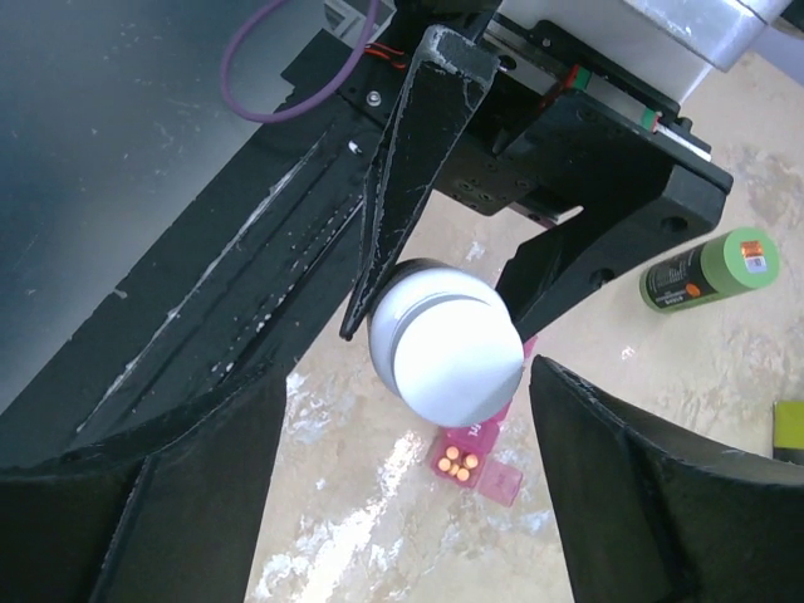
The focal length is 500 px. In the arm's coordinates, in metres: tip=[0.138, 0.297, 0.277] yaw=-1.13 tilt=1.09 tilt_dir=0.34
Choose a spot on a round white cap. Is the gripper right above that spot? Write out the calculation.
Round white cap: at (459, 357)
Going straight down, the gripper lands at: (407, 368)
Error right in the picture ≈ 0.013 m
Error up in the picture ≈ 0.002 m
Picture right, in the arm's axes = (cos(yaw), sin(yaw)) = (cos(-1.13), sin(-1.13)) = (0.427, -0.904)
Picture up, in the arm's axes = (-sin(yaw), cos(yaw)) = (0.904, 0.427)
Move = error right × picture right + error up × picture up = 0.013 × (0.427, -0.904) + 0.002 × (0.904, 0.427) = (0.007, -0.011) m
New position = tip + move = (0.138, 0.297) + (0.007, -0.011) = (0.145, 0.286) m
Distance to move = √(0.007² + (-0.011)²) = 0.013 m
Lined up (within 0.02 m)? 0.013 < 0.02, so yes
